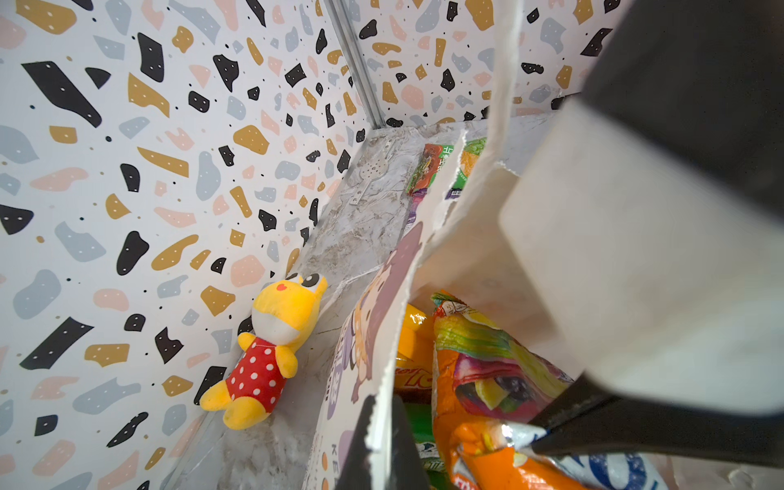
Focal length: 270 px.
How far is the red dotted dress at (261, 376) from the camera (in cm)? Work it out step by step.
Actual size ≈ 6.7 cm
Edge pixels: (238, 365), (283, 386)
Size in the image = √((283 − 238)² + (386 − 365)²) = 50 px
Depth = focal length × actual size / size in the image = 270 × 6.7 / 50 = 36.2 cm
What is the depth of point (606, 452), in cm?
8.5
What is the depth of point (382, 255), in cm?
47.1
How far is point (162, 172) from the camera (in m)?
0.355
